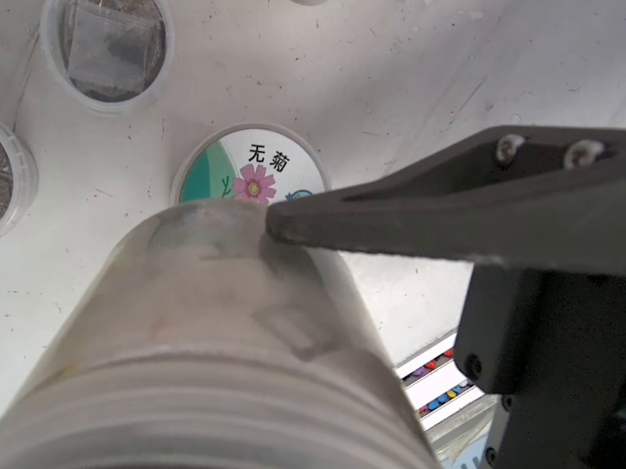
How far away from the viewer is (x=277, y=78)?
321 millimetres

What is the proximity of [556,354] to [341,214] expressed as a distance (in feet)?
0.25

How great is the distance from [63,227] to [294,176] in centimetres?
16.3

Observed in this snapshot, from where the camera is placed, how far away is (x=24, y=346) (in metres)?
0.28

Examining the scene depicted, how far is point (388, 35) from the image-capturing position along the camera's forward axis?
0.34 metres

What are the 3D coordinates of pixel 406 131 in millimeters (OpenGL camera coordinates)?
(60, 65, -354)

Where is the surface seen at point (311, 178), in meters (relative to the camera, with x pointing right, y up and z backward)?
(-0.003, 0.026, -0.244)

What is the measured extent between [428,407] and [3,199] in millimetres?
342

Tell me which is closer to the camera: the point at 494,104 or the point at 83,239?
the point at 83,239

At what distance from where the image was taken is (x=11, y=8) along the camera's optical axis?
0.26 metres

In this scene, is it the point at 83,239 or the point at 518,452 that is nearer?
the point at 518,452

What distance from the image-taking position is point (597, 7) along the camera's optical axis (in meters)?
0.39

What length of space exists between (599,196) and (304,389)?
2.49 inches

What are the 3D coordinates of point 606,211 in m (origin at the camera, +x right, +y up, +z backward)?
(0.048, 0.003, -0.092)

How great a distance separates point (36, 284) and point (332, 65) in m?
0.24

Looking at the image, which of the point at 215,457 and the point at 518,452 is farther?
the point at 518,452

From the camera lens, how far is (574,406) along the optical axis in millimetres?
129

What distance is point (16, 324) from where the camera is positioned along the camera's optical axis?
27.8cm

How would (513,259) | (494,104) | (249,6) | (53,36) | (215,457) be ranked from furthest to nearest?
(494,104)
(249,6)
(53,36)
(513,259)
(215,457)

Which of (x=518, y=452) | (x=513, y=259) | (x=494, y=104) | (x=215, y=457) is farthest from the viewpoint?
(x=494, y=104)

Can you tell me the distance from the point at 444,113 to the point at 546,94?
0.252 ft

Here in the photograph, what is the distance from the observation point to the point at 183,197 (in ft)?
0.73

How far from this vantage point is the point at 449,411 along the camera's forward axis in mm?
398
